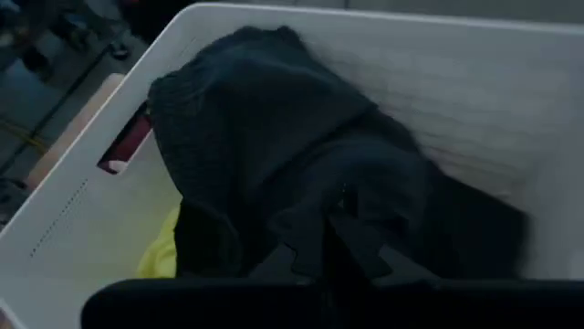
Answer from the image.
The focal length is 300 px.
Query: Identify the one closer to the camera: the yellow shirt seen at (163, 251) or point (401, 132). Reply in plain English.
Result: Comparing the yellow shirt seen at (163, 251) and point (401, 132), the smaller distance from the camera belongs to point (401, 132).
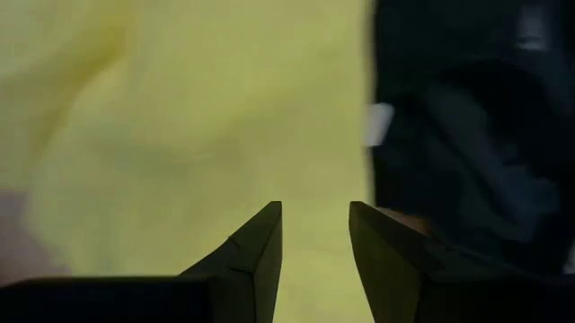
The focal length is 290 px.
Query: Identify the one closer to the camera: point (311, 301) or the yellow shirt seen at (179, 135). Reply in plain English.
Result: Comparing point (311, 301) and the yellow shirt seen at (179, 135), the smaller distance from the camera belongs to the yellow shirt seen at (179, 135).
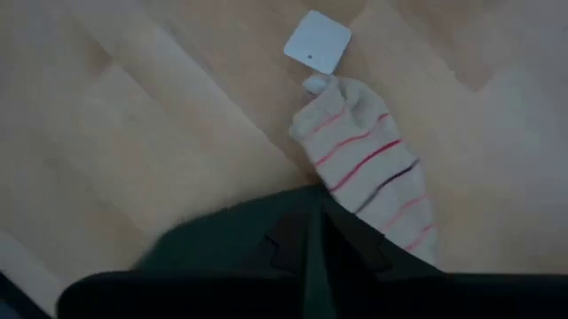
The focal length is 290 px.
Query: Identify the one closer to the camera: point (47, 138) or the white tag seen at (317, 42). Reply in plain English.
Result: Comparing point (47, 138) and the white tag seen at (317, 42), the smaller distance from the camera belongs to the white tag seen at (317, 42).
